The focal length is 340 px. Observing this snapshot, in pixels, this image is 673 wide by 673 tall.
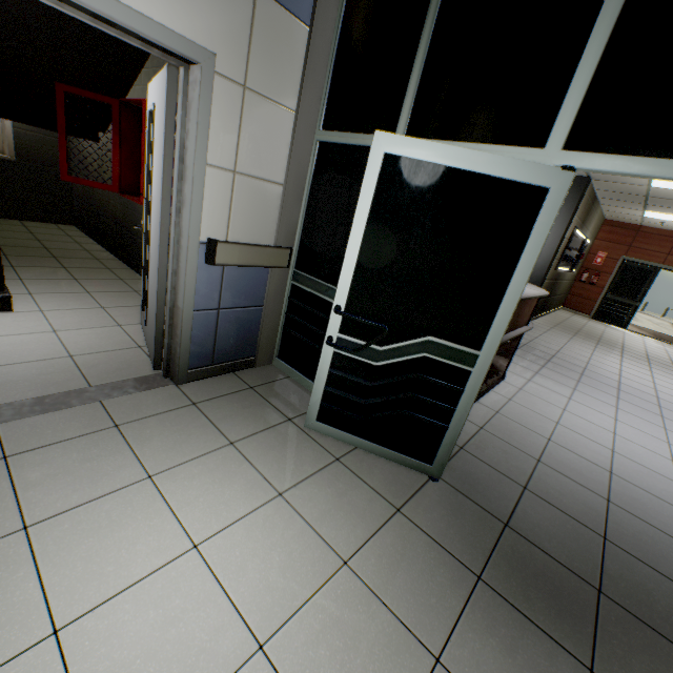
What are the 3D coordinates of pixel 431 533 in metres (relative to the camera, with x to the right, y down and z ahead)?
(0.54, 1.12, 1.91)

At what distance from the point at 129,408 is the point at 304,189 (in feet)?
6.85

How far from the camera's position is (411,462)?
2334 mm

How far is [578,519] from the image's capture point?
229 cm

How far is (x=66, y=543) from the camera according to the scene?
4.67 feet

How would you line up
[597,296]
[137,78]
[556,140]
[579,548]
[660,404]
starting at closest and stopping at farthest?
[556,140] → [579,548] → [137,78] → [660,404] → [597,296]

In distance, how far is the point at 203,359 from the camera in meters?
2.74

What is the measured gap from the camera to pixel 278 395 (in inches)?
111

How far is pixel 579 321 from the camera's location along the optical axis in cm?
1091

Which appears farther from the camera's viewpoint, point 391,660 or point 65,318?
point 65,318

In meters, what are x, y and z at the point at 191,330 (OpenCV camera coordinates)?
(-1.08, -0.04, 2.51)

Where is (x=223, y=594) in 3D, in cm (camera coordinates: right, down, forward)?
(-46, 106, 138)

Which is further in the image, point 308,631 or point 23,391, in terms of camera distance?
point 23,391

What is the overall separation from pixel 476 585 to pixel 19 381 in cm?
304

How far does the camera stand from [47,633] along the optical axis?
115 cm

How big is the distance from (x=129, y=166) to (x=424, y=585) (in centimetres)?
509

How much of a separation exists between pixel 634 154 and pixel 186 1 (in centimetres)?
231

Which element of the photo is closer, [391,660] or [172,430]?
[391,660]

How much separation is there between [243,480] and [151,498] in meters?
0.46

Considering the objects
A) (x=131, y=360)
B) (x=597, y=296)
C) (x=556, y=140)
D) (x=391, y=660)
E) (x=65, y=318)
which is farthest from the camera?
(x=597, y=296)

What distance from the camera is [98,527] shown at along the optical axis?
1.51 metres

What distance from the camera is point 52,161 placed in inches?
241

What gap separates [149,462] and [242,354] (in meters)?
1.26
